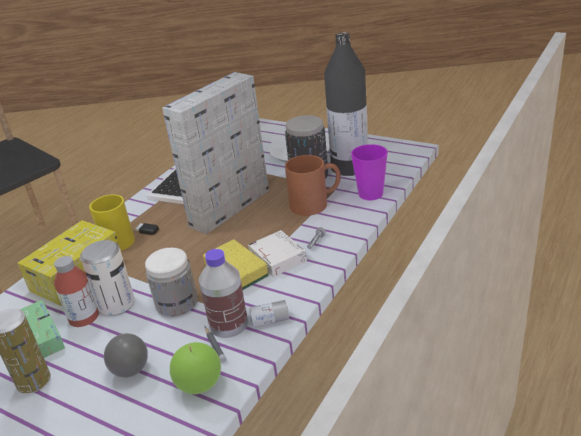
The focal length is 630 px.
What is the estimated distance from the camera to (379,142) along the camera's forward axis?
1568mm

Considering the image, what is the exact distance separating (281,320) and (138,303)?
27.3 cm

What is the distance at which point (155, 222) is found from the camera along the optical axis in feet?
4.462

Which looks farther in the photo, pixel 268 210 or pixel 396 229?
pixel 396 229

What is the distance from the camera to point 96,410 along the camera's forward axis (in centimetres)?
93.8

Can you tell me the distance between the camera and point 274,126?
1711 mm

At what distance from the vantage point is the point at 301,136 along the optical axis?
1.361m

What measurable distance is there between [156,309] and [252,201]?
0.374 meters

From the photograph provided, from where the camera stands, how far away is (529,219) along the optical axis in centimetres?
134.5

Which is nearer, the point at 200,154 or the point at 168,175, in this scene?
the point at 200,154

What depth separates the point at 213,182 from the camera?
1273 millimetres

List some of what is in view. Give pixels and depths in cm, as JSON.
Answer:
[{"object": "ball", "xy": [126, 355], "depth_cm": 95.1}, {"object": "bottle", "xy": [75, 293], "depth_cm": 106.2}, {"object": "can", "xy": [107, 277], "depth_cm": 106.9}]

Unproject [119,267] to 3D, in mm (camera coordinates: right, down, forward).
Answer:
(-291, 83, 1079)

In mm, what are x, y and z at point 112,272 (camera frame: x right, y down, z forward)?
(-300, 91, 1068)

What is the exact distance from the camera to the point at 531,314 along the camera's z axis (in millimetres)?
2178

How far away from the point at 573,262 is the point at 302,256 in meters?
1.595

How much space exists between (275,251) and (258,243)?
0.150 feet

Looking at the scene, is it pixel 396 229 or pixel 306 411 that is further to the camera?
pixel 396 229
